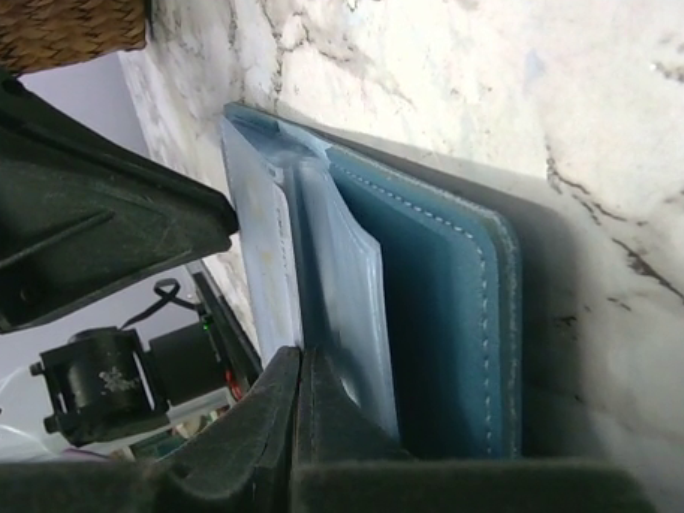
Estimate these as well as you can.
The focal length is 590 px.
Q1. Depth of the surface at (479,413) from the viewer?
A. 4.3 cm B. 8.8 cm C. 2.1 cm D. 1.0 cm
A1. B

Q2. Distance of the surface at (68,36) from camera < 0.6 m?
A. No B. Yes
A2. B

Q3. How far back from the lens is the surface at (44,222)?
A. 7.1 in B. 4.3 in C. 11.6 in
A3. A

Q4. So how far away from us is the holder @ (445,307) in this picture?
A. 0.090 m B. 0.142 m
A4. A

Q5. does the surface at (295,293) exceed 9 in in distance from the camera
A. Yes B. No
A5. B

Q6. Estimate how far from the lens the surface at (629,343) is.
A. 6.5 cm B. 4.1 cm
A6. A

